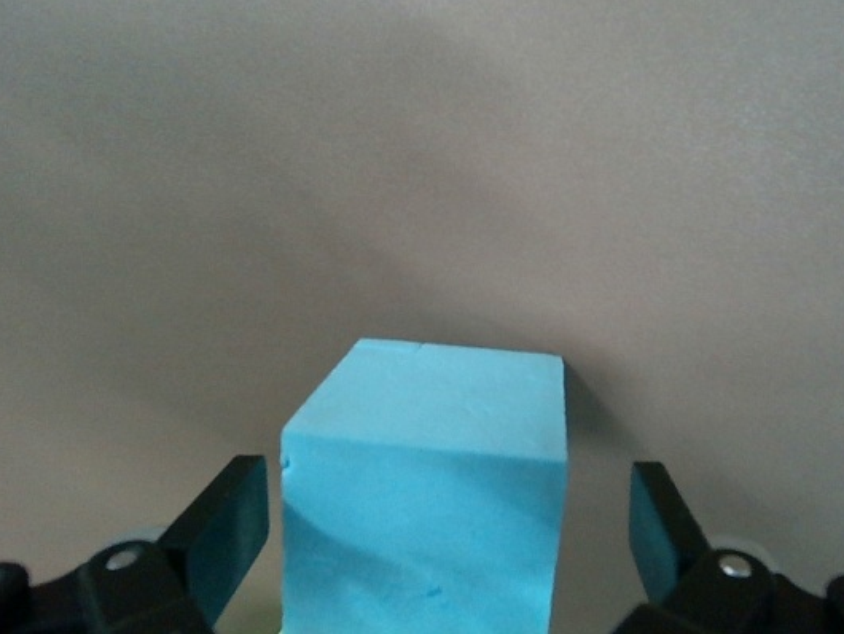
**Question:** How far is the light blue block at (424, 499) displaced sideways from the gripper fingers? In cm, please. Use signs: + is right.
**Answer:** -0.3

